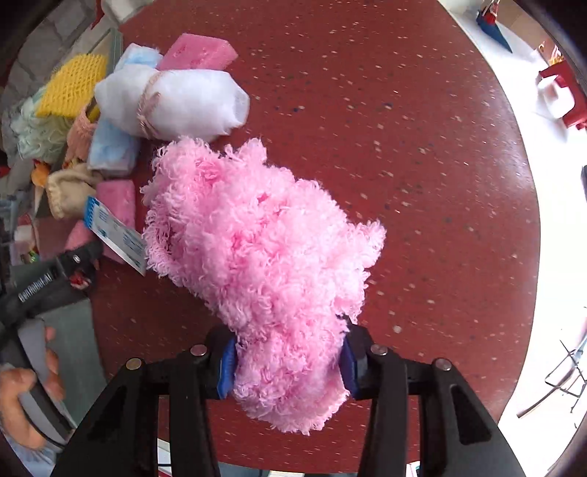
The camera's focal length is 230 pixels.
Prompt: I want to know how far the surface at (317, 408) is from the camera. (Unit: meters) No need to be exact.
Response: 0.08 m

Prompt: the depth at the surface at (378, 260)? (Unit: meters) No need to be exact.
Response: 0.13 m

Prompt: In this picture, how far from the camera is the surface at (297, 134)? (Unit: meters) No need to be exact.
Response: 0.13 m

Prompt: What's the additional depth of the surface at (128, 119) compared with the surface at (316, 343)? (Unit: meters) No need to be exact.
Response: 0.02 m

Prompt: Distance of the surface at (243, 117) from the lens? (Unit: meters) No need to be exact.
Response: 0.12 m

